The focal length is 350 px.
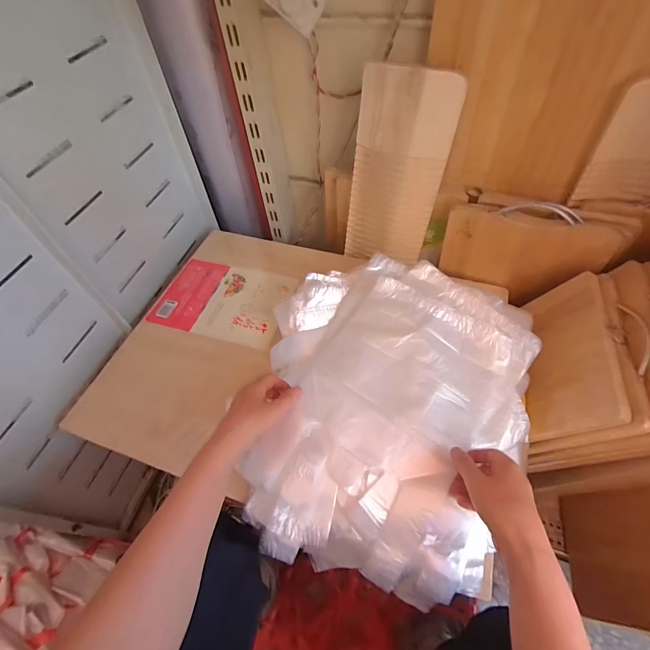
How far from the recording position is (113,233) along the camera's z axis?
24.66 inches

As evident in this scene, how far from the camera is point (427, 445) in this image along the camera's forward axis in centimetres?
44.1

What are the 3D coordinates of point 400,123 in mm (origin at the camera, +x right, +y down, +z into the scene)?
(121, -324, 563)

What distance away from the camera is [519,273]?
2.104 ft

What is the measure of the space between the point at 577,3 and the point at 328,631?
1.060 meters

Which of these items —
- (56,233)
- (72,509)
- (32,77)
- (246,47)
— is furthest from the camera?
(72,509)

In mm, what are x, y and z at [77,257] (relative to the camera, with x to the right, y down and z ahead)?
(-400, -109, 566)

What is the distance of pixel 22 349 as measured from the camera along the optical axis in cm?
51.3

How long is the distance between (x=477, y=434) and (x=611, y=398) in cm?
17.2

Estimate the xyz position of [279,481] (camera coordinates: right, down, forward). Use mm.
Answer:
(-59, 202, 454)

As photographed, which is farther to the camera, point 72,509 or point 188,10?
point 72,509

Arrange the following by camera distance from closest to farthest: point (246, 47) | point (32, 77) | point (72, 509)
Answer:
point (32, 77)
point (246, 47)
point (72, 509)

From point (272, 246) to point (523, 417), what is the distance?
0.726 metres

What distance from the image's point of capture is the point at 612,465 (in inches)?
19.53

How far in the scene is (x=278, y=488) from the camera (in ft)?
1.478

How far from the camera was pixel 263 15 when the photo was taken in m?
0.602

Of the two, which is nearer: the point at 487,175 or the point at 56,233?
the point at 56,233

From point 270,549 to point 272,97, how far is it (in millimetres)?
779

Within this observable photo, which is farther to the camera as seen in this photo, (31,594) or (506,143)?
(31,594)

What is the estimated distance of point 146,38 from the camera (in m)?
0.586

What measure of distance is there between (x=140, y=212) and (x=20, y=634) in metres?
0.772

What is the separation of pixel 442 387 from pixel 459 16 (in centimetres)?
51.5

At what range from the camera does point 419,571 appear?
1.358 ft
